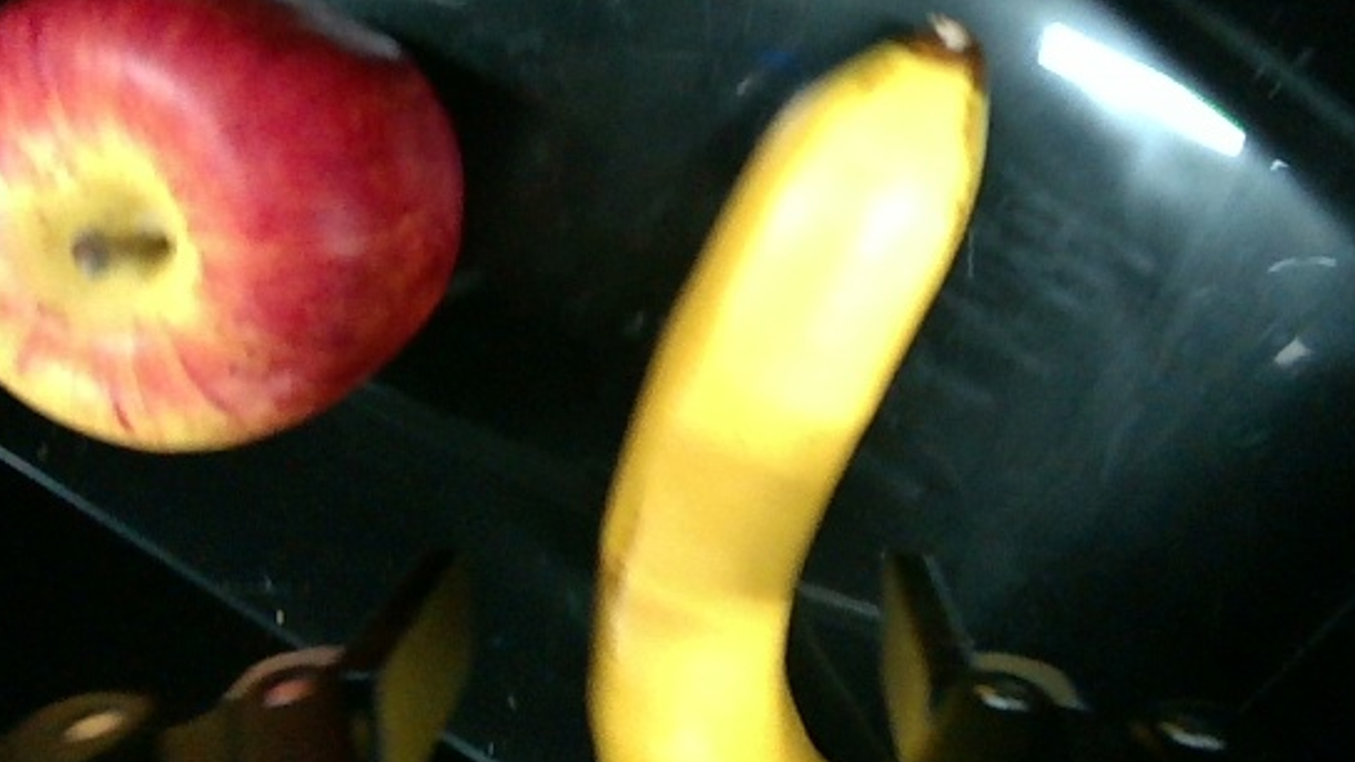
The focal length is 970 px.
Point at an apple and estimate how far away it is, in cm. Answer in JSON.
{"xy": [190, 202], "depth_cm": 12.2}
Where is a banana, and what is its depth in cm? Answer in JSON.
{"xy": [763, 451], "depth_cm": 15.3}
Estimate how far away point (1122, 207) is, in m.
0.180
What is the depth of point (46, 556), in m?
0.205
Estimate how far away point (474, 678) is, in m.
0.216
